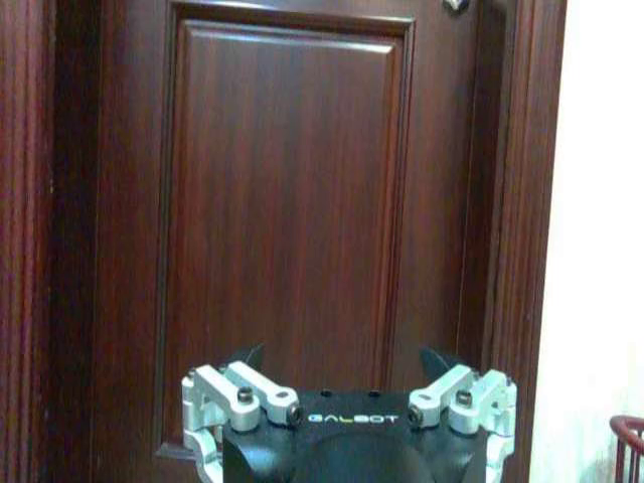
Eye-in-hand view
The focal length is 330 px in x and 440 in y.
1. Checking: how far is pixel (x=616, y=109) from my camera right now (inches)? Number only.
18.7
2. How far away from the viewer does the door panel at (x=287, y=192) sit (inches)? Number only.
23.3
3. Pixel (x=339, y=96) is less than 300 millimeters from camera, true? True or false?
false
